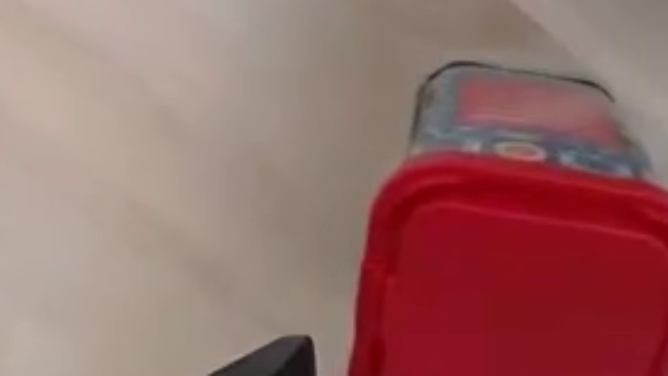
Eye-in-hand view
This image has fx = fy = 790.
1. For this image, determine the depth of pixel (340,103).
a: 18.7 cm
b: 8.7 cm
a: 18.7 cm
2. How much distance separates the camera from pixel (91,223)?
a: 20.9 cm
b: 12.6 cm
a: 20.9 cm
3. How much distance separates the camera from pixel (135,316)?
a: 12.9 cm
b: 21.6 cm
b: 21.6 cm
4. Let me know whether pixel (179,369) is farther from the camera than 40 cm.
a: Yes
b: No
b: No
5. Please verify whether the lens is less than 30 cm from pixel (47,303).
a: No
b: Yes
b: Yes
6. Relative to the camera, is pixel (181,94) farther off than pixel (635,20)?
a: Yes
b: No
a: Yes
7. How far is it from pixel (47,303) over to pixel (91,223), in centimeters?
2.8 cm
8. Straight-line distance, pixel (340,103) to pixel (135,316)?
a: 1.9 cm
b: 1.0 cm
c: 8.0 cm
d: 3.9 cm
c: 8.0 cm
